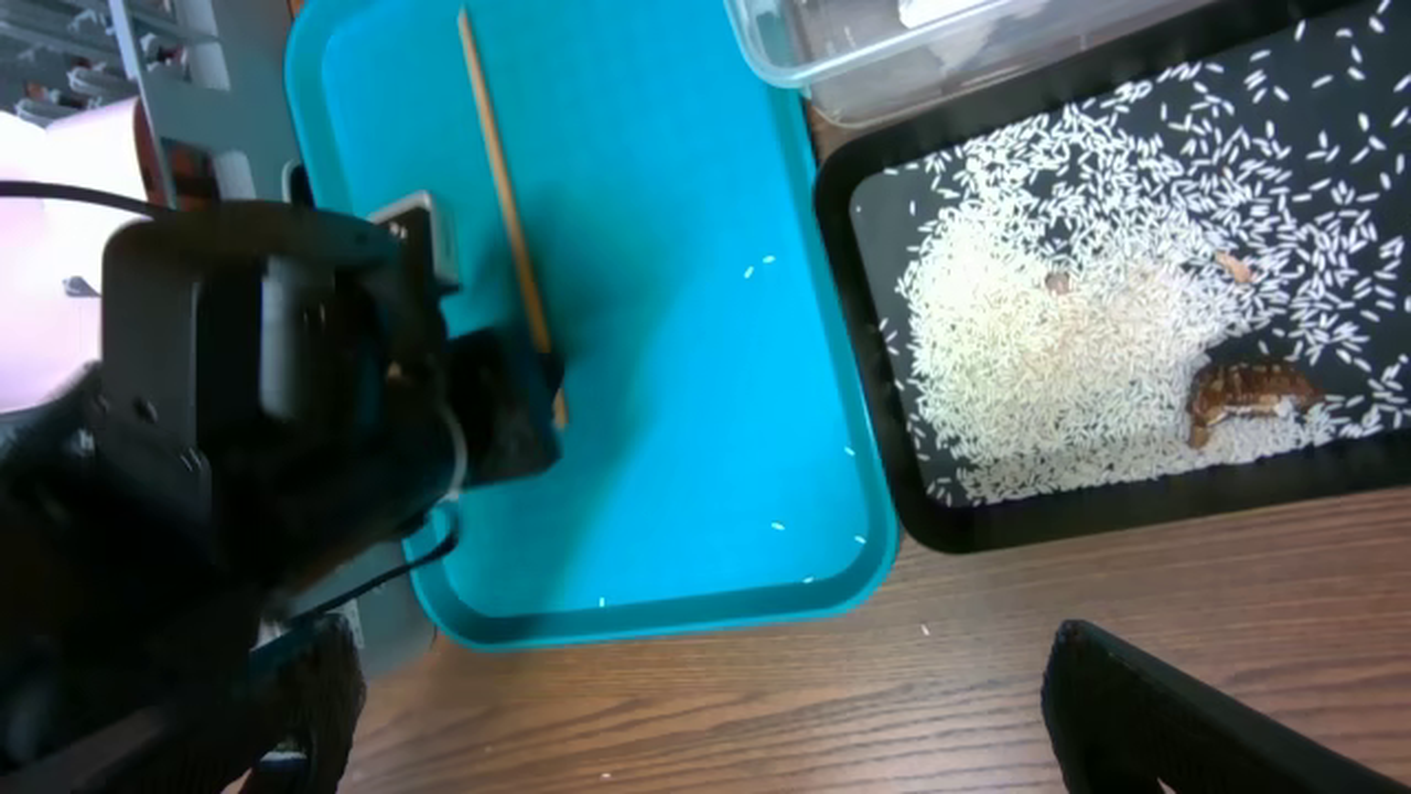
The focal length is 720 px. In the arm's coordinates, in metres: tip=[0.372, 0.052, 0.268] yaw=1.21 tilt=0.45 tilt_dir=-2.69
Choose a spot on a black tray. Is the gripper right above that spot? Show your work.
Black tray: pixel (1345, 466)
Going straight down, the gripper lands at: (882, 403)
Gap right in the picture ≈ 0.179 m
Gap up in the picture ≈ -0.014 m
Picture right, in the arm's axes = (cos(yaw), sin(yaw)) = (cos(1.21), sin(1.21)) = (0.353, 0.936)
Picture up, in the arm's axes = (-sin(yaw), cos(yaw)) = (-0.936, 0.353)
Move = gap right × picture right + gap up × picture up = 0.179 × (0.353, 0.936) + (-0.014) × (-0.936, 0.353) = (0.076, 0.163) m
New position = tip + move = (0.372, 0.052) + (0.076, 0.163) = (0.448, 0.215) m
Distance to move = √(0.076² + 0.163²) = 0.180 m
Lined up (within 0.02 m)? 0.180 ≥ 0.02, so no
